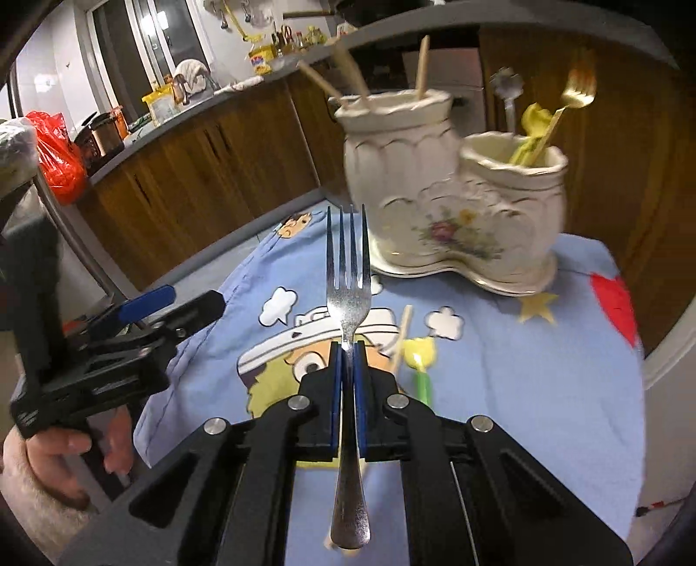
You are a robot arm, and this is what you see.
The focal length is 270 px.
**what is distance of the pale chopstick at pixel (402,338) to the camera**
About 20.3 cm.

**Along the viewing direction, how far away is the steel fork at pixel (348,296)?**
About 15.2 cm.

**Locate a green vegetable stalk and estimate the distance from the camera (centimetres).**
No green vegetable stalk visible.

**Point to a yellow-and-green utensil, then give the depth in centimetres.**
(421,362), 18.4 cm

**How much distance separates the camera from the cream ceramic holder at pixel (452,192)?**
About 15.9 cm.

